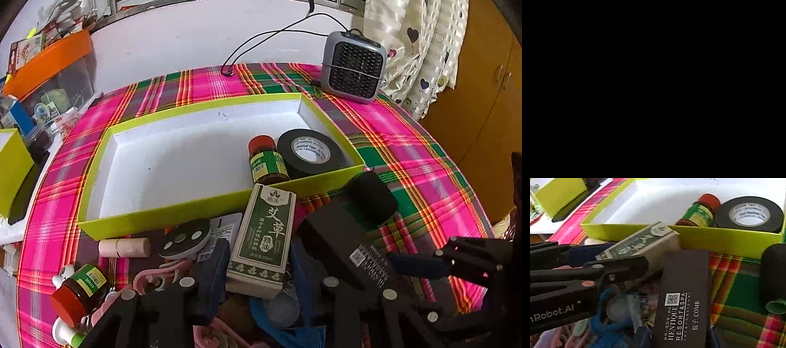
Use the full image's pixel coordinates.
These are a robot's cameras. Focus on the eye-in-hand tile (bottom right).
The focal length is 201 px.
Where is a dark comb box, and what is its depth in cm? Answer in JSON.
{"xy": [681, 327], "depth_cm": 11.6}
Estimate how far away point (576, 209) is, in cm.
44.2
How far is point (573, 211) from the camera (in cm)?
44.3
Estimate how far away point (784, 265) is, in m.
0.131
